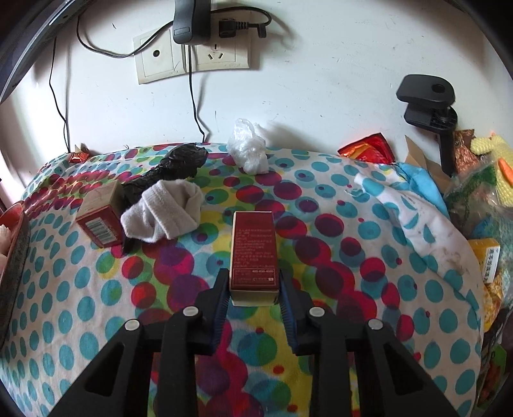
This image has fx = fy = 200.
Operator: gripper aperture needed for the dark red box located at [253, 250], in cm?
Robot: about 2.6 centimetres
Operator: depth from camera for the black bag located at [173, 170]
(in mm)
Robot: about 177 millimetres
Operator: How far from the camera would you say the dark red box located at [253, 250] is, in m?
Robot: about 0.113 metres
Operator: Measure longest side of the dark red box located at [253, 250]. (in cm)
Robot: about 6.1 centimetres
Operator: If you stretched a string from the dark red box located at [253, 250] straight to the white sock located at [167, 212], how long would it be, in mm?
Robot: about 72 millimetres
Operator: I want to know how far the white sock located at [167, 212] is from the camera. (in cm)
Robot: about 13.7 centimetres
